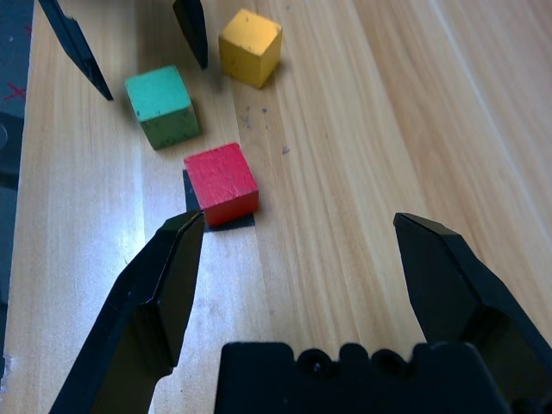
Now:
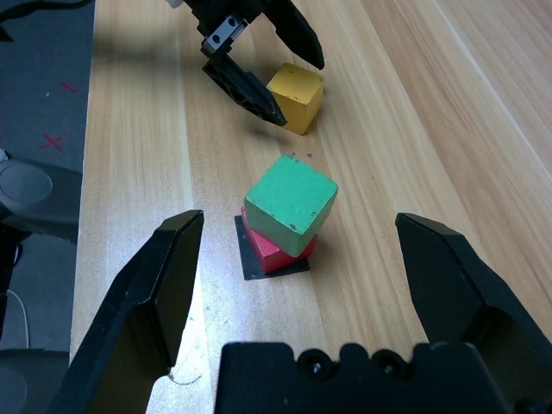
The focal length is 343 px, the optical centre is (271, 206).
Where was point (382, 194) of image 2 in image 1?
[334, 153]
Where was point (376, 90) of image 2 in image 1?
[339, 46]
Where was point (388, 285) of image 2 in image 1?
[331, 242]
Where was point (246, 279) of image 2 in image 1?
hidden
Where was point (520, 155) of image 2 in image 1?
[475, 119]
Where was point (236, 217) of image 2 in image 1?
[184, 171]
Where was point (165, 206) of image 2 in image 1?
[111, 157]
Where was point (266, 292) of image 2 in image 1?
[209, 246]
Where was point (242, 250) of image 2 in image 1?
[189, 204]
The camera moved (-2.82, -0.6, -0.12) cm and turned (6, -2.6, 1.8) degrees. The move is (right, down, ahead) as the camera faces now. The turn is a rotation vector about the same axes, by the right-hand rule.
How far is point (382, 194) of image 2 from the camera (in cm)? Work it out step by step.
In image 1: (334, 153)
Lens distortion: small
With the camera's turn undone = (334, 153) rotated by (-6, 2.6, -1.8) degrees = (348, 187)
Disparity in x = 348 - 382 = -34 px
Pixels from centre = 348 - 271 = 77 px
Depth = (focal length * move right - pixels from centre * move ahead) / disparity = (343 * (-2.82) - 77 * (-0.12)) / (-34) = (-967.26 - (-9.24)) / (-34) = -958.02 / (-34) = 28.2 cm
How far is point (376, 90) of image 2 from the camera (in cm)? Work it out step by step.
In image 1: (339, 46)
Lens distortion: small
With the camera's turn undone = (339, 46) rotated by (-6, 2.6, -1.8) degrees = (348, 84)
Disparity in x = 348 - 376 = -28 px
Pixels from centre = 348 - 271 = 77 px
Depth = (focal length * move right - pixels from centre * move ahead) / disparity = (343 * (-2.82) - 77 * (-0.12)) / (-28) = (-967.26 - (-9.24)) / (-28) = -958.02 / (-28) = 34.2 cm
